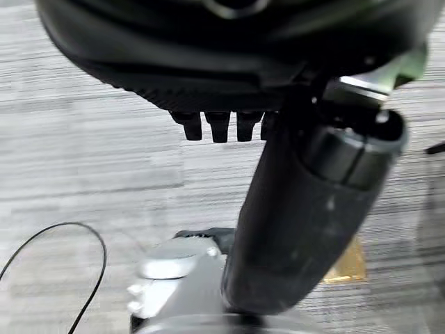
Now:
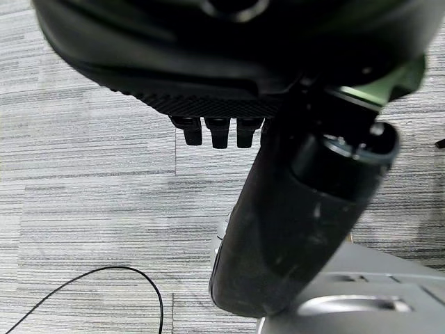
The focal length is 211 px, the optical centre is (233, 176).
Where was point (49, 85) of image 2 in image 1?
[27, 95]
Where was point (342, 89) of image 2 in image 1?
moved
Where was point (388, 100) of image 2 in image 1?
on the gripper
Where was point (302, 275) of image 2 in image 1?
on the gripper
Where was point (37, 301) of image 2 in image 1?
out of view
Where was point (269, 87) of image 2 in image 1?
on the gripper
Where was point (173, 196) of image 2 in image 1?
[181, 212]
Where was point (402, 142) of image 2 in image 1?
hidden
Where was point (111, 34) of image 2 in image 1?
on the gripper
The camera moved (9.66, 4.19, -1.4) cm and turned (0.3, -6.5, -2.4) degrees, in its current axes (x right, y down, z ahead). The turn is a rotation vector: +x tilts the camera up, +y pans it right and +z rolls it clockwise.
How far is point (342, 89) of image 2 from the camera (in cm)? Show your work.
Match in image 1: it moved, so can't triangulate
Depth ≈ 5.0 cm
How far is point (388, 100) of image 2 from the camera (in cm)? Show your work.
Match in image 1: it moves with the camera, so can't triangulate
Depth ≈ 5.1 cm
